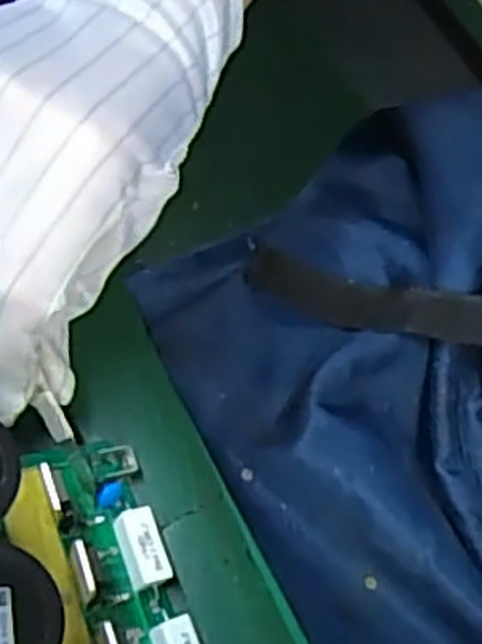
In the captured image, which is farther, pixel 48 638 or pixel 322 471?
pixel 322 471

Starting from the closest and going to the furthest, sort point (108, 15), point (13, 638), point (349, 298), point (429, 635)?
point (13, 638)
point (108, 15)
point (429, 635)
point (349, 298)

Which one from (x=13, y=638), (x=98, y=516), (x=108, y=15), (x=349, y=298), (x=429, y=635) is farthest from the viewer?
(x=349, y=298)

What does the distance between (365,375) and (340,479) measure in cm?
5.2

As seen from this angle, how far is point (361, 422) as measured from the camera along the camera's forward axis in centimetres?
38.0

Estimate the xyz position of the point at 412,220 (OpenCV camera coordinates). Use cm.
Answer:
(8.3, -5.0, 44.4)

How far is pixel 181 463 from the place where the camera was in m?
0.297

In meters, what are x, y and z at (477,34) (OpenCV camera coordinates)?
(0.303, -0.370, 1.164)

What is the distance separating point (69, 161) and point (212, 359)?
17.0cm

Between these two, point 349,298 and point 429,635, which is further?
point 349,298

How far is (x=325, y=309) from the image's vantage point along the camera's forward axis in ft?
1.307

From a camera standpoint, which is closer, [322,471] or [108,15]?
[108,15]

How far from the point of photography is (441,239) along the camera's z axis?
1.372 ft

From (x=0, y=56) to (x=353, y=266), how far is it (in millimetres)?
224

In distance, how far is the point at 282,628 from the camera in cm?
28.1

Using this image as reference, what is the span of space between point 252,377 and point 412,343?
0.074 m

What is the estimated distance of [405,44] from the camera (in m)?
1.159

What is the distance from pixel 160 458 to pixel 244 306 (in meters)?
0.109

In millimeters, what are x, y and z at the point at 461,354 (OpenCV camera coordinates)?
(96, 14, 403)

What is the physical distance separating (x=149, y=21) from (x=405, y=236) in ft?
0.681

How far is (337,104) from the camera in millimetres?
1207

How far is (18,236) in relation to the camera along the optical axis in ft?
0.724

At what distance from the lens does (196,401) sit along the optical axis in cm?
37.3
